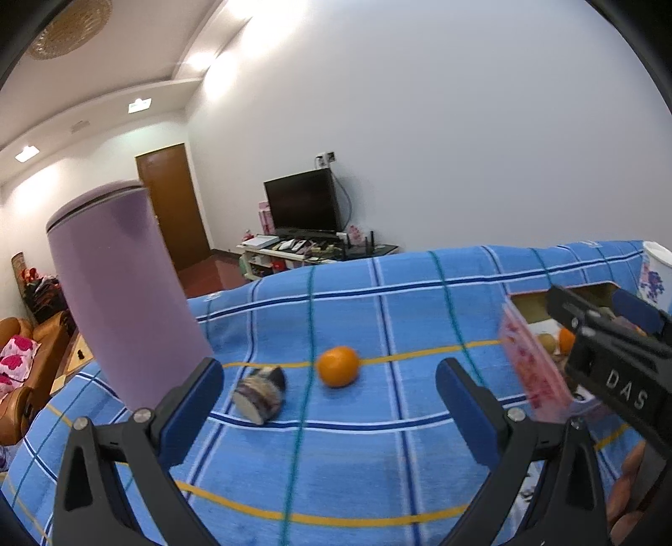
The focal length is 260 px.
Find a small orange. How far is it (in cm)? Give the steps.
Location: (338, 365)
Edge pixels: (318, 375), (361, 359)
Apparent size = sqrt((361 - 318)^2 + (375 - 359)^2) = 46 px
Actual size: about 4.2 cm
Depth = focal length * actual size / apparent size = 260 * 4.2 / 46 = 23.7 cm
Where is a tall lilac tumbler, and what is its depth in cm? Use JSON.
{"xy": [122, 294], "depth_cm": 16.8}
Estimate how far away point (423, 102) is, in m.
1.050
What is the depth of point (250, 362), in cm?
27.5
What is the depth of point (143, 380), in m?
0.188
